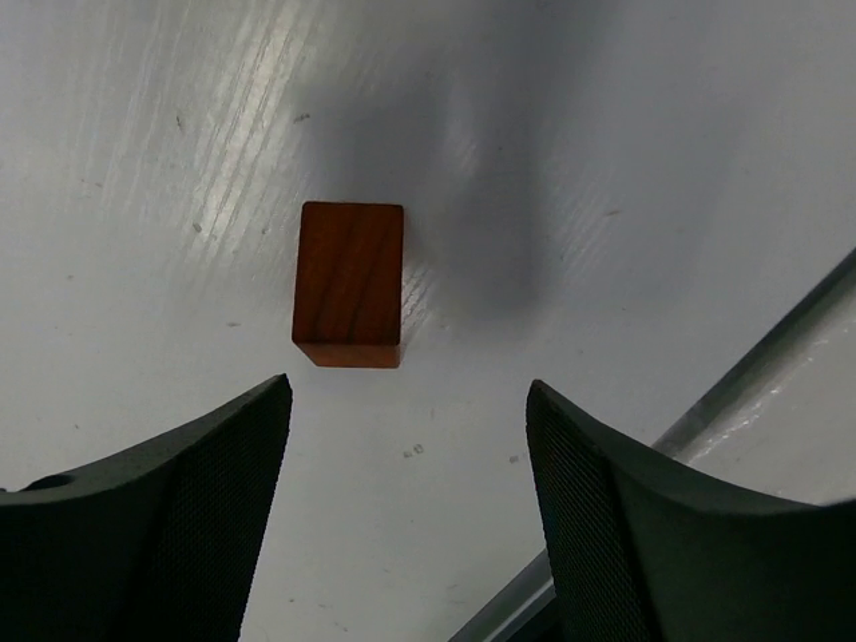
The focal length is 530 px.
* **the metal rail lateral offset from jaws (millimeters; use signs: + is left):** -122
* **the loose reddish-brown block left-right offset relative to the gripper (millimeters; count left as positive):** 15
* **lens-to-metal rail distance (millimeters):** 187
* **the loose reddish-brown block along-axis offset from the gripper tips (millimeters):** 20
